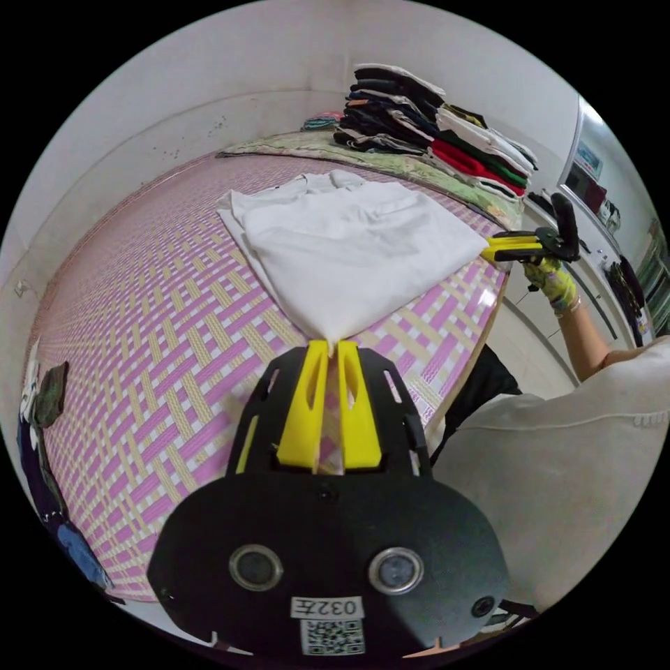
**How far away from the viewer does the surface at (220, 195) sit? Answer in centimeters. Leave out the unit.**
44.5

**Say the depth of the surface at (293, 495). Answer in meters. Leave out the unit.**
0.046

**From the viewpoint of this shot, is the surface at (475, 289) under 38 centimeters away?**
Yes.

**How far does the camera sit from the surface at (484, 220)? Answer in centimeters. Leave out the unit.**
42.0

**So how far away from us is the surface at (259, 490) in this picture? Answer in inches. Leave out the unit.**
1.8

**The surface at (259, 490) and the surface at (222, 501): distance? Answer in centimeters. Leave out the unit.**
1.2

